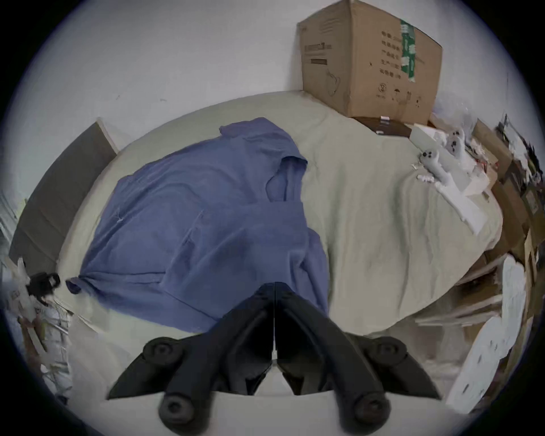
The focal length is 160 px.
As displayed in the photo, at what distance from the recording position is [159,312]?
6.46 inches

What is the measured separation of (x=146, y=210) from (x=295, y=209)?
32.8cm

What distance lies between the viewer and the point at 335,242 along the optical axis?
20.5 centimetres

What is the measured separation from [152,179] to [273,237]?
41.5 centimetres

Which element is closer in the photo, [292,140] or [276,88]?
[292,140]

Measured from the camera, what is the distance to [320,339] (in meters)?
0.052

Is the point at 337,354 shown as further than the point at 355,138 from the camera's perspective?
No

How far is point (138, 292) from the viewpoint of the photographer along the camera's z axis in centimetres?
17.4

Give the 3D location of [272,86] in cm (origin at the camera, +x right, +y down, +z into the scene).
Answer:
(0.4, -84.5, 80.9)

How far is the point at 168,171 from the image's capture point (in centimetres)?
37.4

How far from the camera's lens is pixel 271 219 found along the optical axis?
22.4cm

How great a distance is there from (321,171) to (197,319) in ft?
1.041

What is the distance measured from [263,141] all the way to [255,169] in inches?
4.21

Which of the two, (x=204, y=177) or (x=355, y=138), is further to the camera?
(x=355, y=138)

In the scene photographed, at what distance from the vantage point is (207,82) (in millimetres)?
714

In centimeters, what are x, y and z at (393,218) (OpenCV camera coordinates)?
(19.7, 0.0, 21.5)

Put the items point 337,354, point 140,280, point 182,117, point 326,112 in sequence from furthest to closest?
1. point 182,117
2. point 326,112
3. point 140,280
4. point 337,354

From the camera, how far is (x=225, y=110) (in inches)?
26.03

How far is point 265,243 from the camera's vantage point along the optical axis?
20.4 cm

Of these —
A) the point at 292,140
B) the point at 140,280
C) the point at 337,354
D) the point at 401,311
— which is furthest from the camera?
the point at 292,140

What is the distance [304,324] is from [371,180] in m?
0.299

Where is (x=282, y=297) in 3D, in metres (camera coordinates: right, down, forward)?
(0.006, 0.045, 0.085)

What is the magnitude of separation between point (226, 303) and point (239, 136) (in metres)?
0.394
